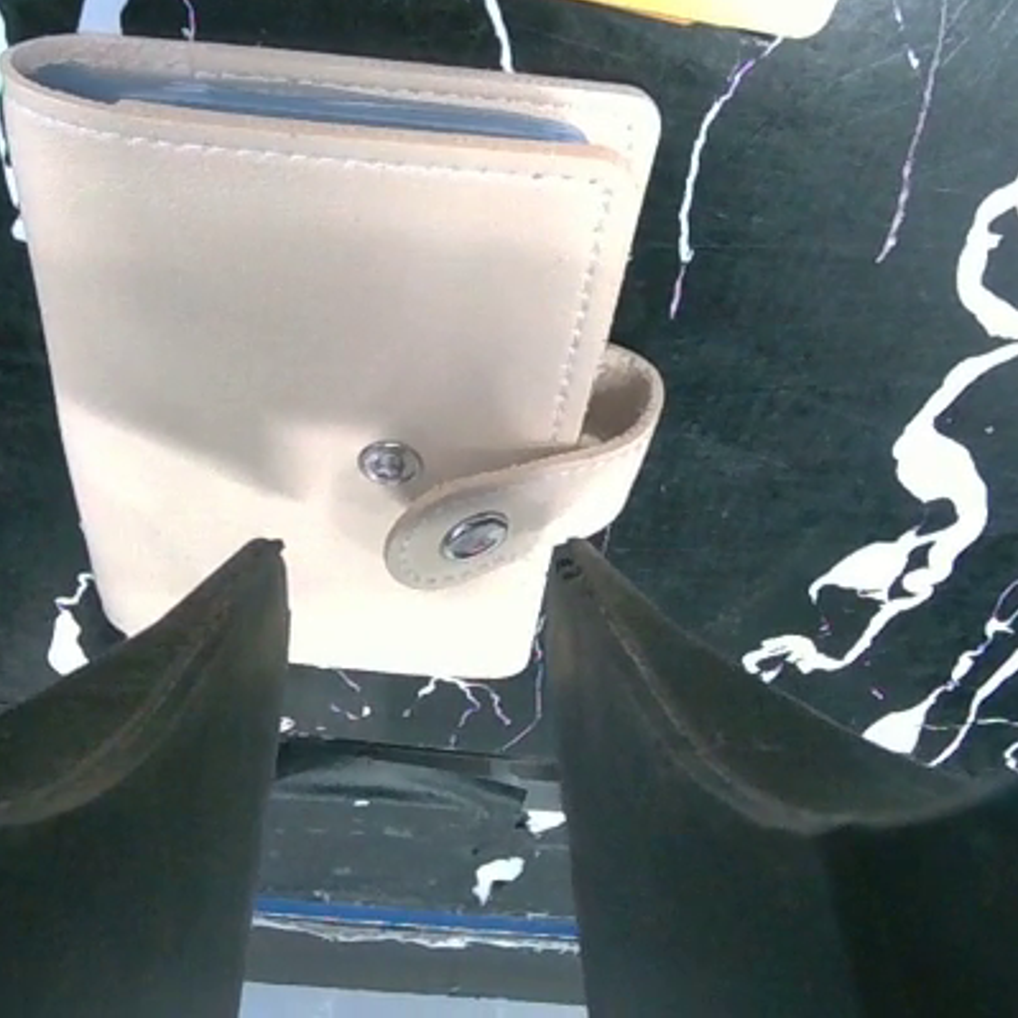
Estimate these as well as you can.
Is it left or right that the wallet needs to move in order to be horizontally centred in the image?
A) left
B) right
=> B
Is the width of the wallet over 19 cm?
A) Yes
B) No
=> B
